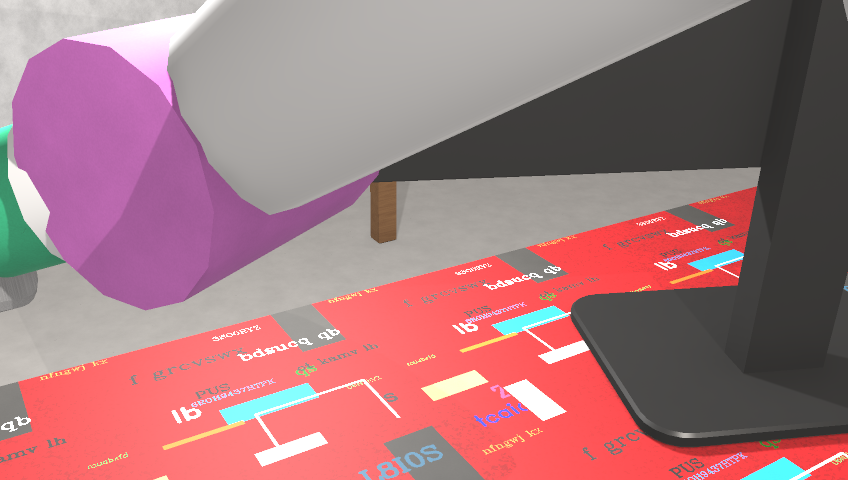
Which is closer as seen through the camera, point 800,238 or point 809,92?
point 809,92

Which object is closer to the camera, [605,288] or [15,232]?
[15,232]

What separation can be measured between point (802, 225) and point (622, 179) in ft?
7.612

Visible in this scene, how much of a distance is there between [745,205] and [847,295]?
20.3 centimetres

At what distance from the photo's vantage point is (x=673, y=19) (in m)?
0.167

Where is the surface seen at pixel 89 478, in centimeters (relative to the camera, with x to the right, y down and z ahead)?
(-17.8, 12.7, 43.9)

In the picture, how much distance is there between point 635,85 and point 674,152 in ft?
0.162

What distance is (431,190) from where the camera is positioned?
2631 mm

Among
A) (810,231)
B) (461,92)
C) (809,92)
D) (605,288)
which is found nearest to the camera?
(461,92)

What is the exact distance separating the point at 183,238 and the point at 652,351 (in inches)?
13.85

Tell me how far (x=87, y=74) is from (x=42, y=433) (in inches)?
10.60

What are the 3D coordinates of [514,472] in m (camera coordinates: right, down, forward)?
(0.049, 0.126, 0.449)

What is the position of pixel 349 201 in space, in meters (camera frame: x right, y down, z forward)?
(-0.035, -0.018, 0.384)

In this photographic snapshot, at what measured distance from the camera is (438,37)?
18.6 centimetres

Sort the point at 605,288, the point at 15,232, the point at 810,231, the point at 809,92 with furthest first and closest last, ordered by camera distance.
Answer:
the point at 605,288, the point at 810,231, the point at 809,92, the point at 15,232

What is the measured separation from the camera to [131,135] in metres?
0.288

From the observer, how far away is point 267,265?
2127 mm

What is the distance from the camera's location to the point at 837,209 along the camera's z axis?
18.95 inches

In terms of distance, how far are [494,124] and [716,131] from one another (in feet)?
0.434

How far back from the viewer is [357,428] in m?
0.481

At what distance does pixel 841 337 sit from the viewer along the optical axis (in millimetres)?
564

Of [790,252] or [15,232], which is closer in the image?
[15,232]

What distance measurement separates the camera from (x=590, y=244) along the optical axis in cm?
71.9
